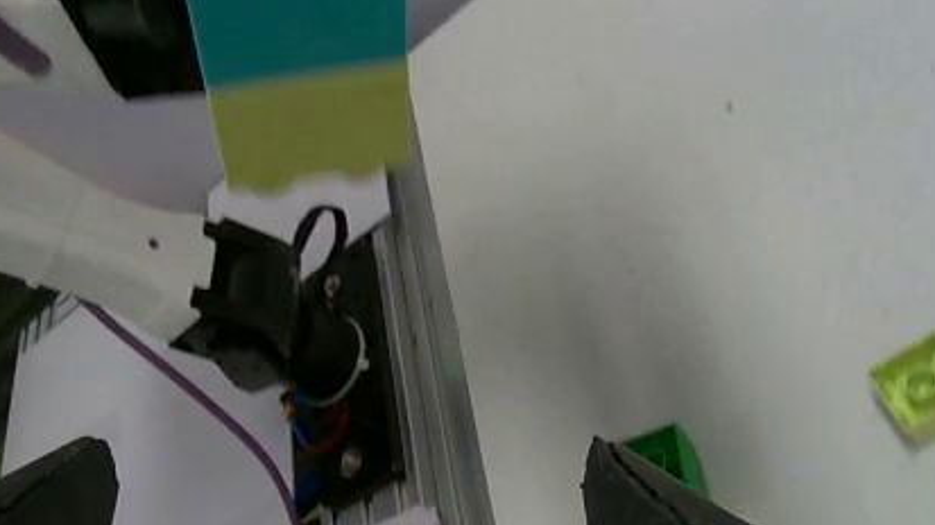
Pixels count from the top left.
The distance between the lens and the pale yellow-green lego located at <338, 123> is 5 in.
